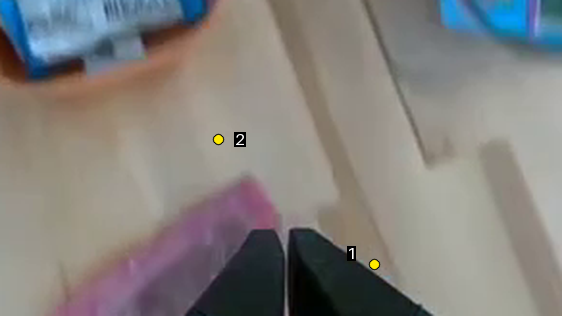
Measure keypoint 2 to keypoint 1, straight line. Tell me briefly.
Straight line: 93 mm.
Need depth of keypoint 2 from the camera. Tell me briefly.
Approximately 292 mm.
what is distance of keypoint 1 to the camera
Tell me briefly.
Somewhere near 294 mm.
